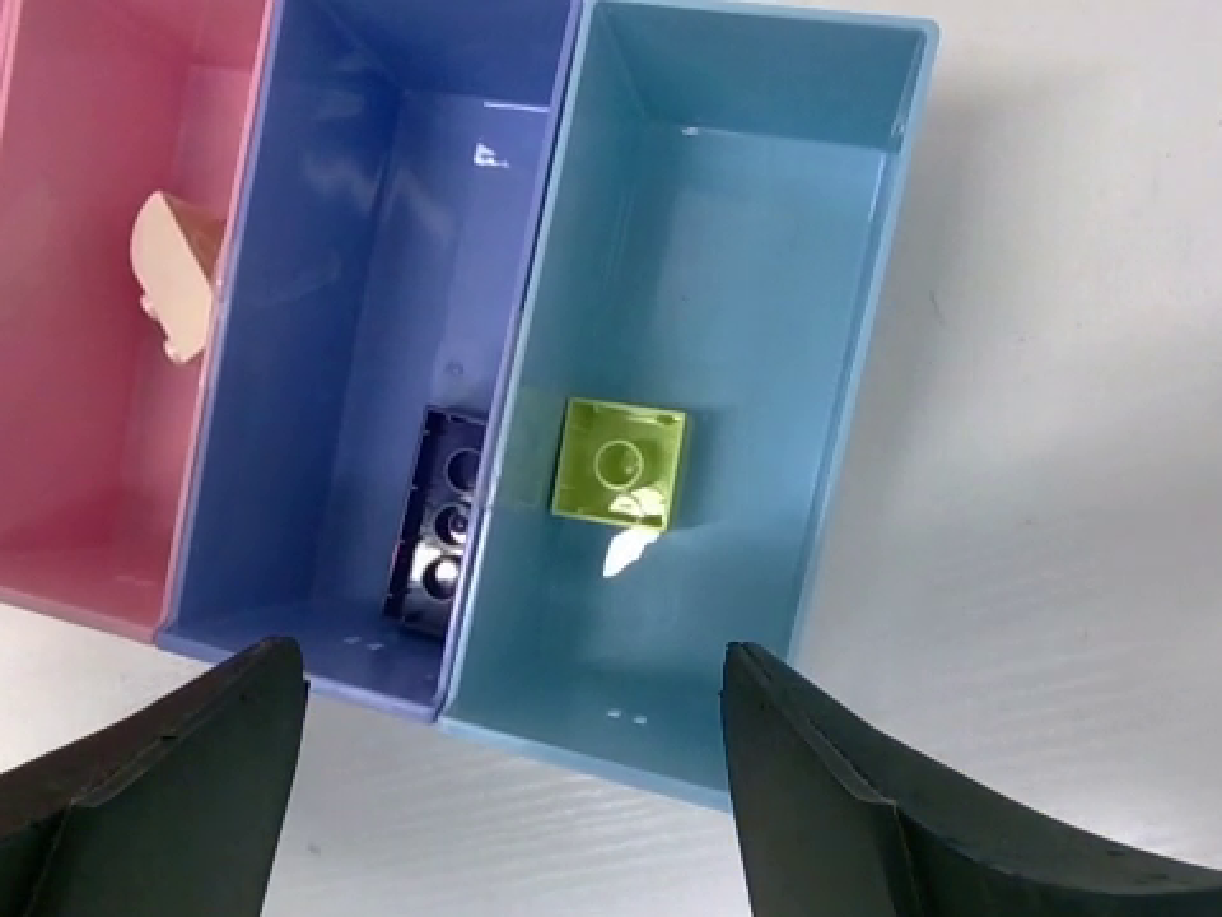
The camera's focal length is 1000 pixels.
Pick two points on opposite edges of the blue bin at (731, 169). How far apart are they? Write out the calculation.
Real size ≈ 16.5 cm
Edge pixels: (601, 772), (764, 10)
Apparent size = √((764 − 601)² + (772 − 10)²) = 779 px
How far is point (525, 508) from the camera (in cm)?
24.7
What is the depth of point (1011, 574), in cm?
26.3
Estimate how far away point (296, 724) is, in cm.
15.0
